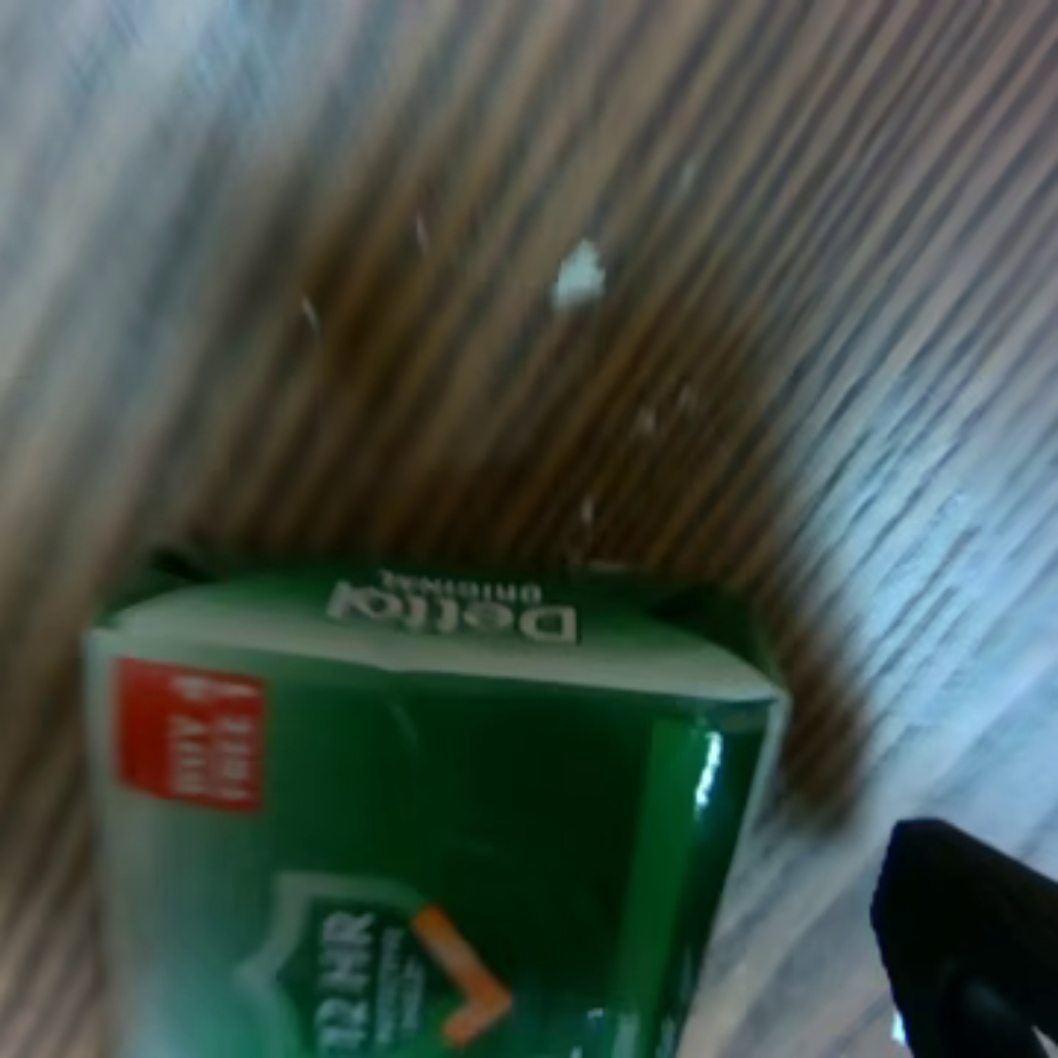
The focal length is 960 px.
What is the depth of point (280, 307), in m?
0.09
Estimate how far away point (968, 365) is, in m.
0.09
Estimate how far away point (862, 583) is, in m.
0.09
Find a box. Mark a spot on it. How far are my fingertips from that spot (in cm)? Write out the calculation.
Where the fingertips would meet: pixel (407, 875), depth: about 9.5 cm
Box: pixel (433, 762), depth: about 6.9 cm
Ahead = object depth - fingertip depth = 6.9 - 9.5 = -2.6 cm
Right of the fingertips: about 0.2 cm
Down from the fingertips: about -1.8 cm
Straight-line distance = sqrt(ahead^2 + right^2 + down^2) = sqrt((-2.6)^2 + 0.2^2 + (-1.8)^2) = 3.2 cm
